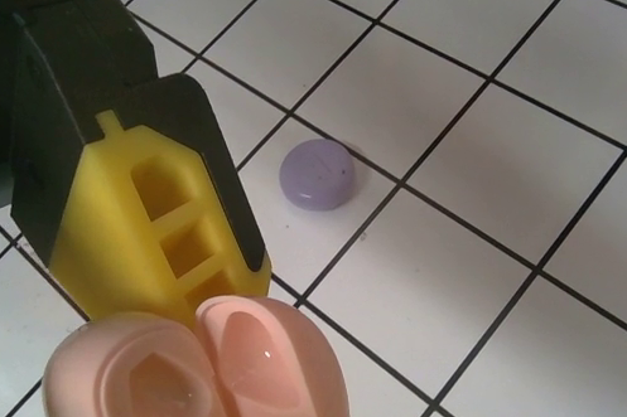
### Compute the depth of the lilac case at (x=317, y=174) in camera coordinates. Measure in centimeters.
Roughly 31.6 centimeters from the viewpoint.

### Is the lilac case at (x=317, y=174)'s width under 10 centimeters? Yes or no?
Yes

